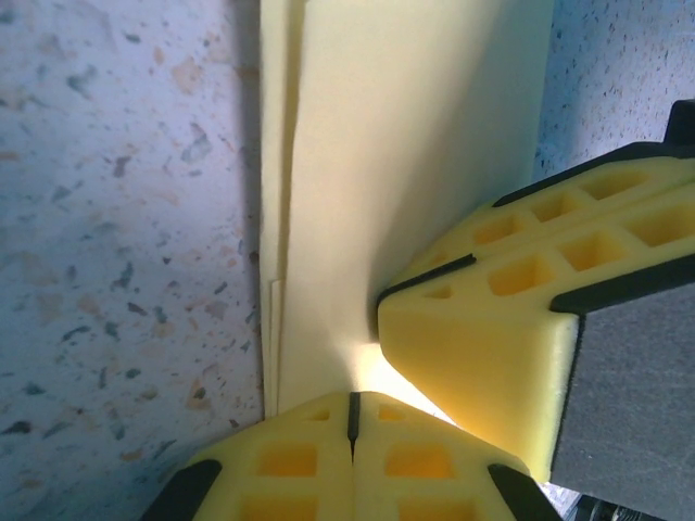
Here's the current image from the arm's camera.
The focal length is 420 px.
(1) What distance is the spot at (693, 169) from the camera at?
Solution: 0.075 metres.
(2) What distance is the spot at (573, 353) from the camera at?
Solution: 0.062 metres.
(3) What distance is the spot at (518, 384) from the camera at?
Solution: 0.066 metres.
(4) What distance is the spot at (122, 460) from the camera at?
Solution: 0.061 metres.
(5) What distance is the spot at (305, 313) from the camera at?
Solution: 0.077 metres.
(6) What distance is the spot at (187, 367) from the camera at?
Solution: 0.065 metres.
